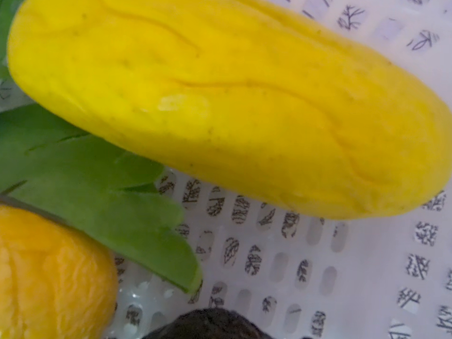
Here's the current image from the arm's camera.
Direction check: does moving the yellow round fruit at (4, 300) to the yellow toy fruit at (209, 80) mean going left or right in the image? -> right
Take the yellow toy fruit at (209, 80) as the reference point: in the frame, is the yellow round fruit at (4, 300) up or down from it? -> down
